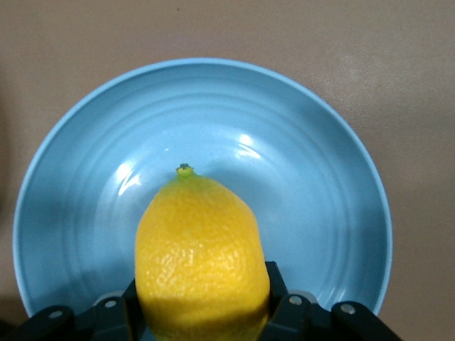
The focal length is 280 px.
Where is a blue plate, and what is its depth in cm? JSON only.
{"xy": [252, 131], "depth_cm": 15.5}
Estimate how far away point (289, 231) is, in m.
0.16
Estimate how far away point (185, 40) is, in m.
0.16
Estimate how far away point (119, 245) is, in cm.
15.7
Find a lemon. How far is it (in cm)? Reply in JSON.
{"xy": [202, 284], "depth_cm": 10.1}
